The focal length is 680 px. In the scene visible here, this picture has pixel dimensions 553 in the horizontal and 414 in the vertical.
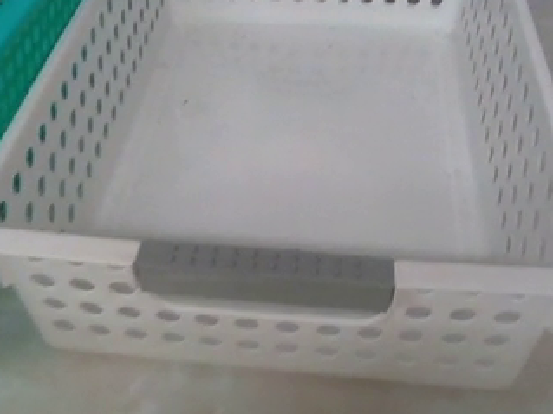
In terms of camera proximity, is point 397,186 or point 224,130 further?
point 224,130

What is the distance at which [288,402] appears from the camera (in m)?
0.267

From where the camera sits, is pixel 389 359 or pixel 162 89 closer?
pixel 389 359

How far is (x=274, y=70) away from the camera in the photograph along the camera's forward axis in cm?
41.7

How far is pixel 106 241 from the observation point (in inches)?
8.49

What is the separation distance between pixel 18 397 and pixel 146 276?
0.099 metres

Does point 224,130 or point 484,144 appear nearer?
point 484,144

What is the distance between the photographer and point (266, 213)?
1.092 feet

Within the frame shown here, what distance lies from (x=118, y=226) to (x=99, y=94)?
0.067m

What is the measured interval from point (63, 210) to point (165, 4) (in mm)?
202

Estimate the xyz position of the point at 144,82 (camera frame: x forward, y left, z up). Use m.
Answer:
(0.404, 0.079, 0.074)

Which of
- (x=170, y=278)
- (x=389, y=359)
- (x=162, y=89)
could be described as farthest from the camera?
(x=162, y=89)

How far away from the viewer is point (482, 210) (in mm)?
332

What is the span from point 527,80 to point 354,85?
130mm

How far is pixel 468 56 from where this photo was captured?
403mm

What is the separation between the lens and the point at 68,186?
0.992 ft

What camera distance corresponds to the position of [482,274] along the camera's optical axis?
208 mm

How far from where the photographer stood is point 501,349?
0.244 metres

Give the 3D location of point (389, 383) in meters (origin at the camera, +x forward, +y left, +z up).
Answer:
(0.274, -0.045, -0.070)

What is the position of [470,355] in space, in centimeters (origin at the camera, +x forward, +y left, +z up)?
(25.0, -7.0, -5.4)

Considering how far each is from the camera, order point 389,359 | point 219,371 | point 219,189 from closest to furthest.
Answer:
point 389,359 < point 219,371 < point 219,189

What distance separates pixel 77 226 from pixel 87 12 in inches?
3.97

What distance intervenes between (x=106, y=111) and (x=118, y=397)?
15.0 centimetres
